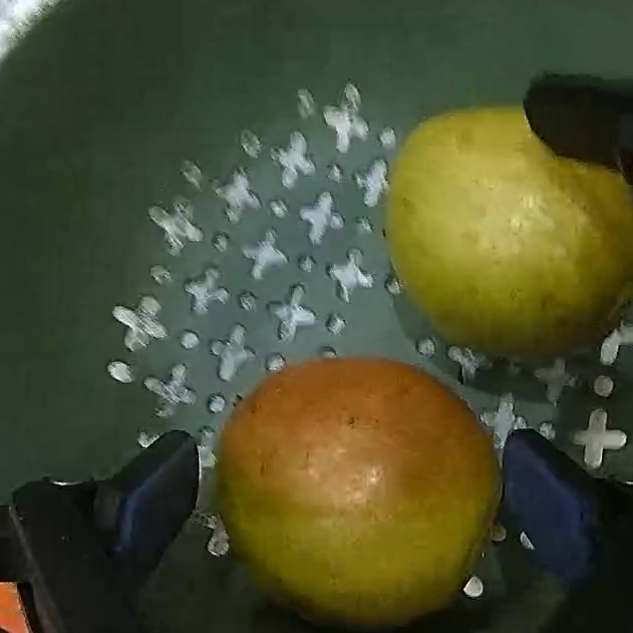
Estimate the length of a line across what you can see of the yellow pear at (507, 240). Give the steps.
Physical size ≈ 6.7 cm
Edge pixels: (391, 163), (621, 316)
Size in pixels = √((621 − 391)² + (316 − 163)²) = 276 px
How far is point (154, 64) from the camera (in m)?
0.19
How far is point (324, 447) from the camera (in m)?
0.14
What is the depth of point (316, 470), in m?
0.14
